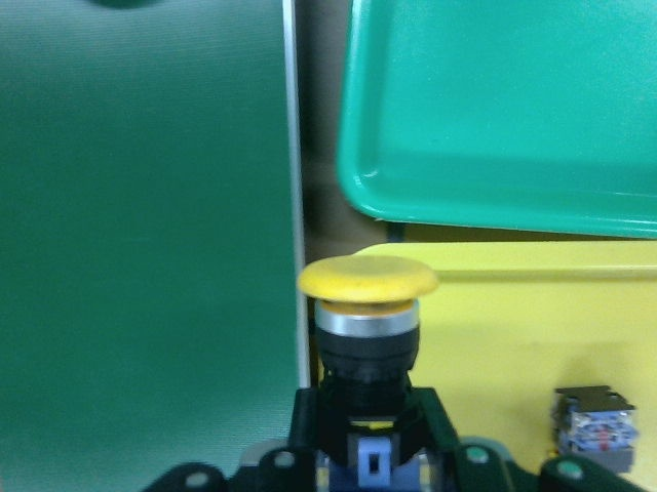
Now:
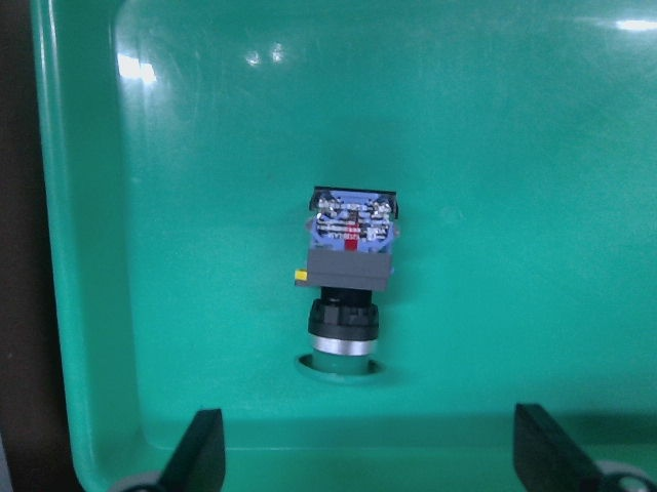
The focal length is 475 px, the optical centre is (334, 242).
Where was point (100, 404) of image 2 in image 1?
[377, 108]
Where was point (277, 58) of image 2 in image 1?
out of view
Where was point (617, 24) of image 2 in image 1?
out of view
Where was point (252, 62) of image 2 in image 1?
out of view
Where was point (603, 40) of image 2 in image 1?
out of view
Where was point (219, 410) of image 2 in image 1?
on the gripper
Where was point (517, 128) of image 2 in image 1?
out of view
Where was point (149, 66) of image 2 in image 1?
out of view
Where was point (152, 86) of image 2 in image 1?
out of view
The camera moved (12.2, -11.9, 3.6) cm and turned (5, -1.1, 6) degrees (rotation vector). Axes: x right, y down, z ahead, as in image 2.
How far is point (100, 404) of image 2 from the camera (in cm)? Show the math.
Same point in image 1: (377, 108)
Lens distortion: small
Without the rotation = (377, 108) rotated by (-5, 1.1, -6) degrees = (373, 147)
Disparity in x = 373 − 100 = 273 px
Pixels from centre = 373 − 334 = 39 px
Depth = (focal length × move right − pixels from centre × move ahead) ÷ disparity = (475 × 12.2 − 39 × 3.6) ÷ 273 = (5795 − 140.4) ÷ 273 = 5654.6 ÷ 273 = 20.7 cm
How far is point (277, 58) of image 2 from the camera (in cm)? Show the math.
Same point in image 1: out of view, so can't triangulate
Estimated depth ≈ 20.6 cm
